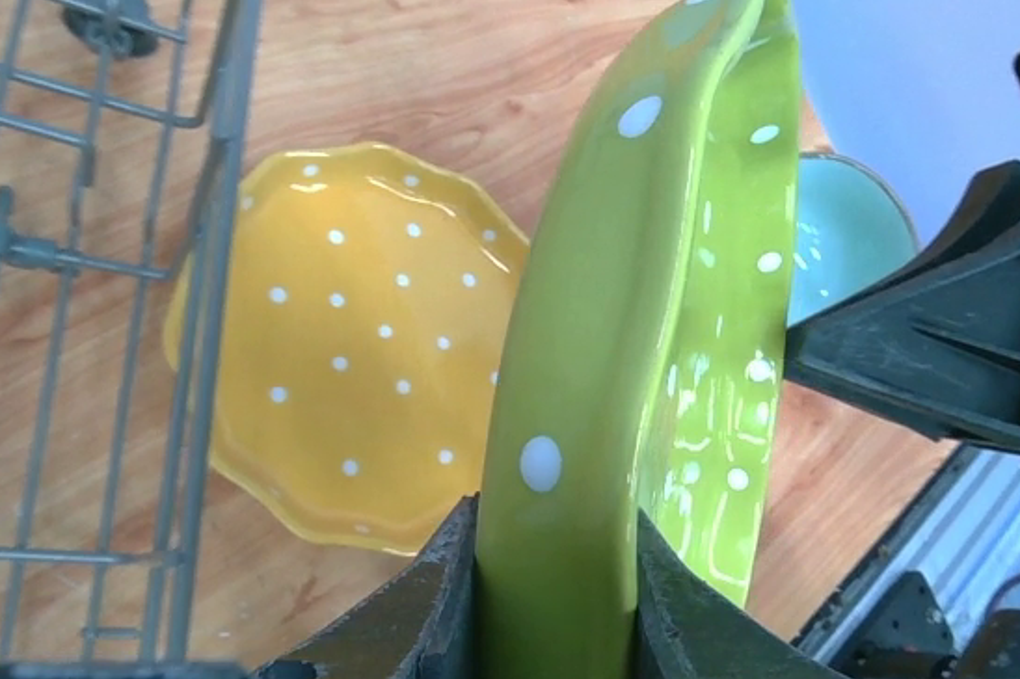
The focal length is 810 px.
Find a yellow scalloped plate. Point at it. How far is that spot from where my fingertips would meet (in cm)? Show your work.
Where the fingertips would meet: at (552, 518), depth ≈ 14.9 cm
Yellow scalloped plate: at (378, 248), depth ≈ 39.4 cm
Forward = object depth - fingertip depth = 39.4 - 14.9 = 24.5 cm
Right of the fingertips ≈ -8.7 cm
Down from the fingertips ≈ -10.4 cm
Distance = sqrt(forward^2 + right^2 + down^2) = sqrt(24.5^2 + (-8.7)^2 + (-10.4)^2) = 28.0 cm
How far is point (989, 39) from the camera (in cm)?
56.9
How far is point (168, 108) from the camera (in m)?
0.354
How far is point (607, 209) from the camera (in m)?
0.115
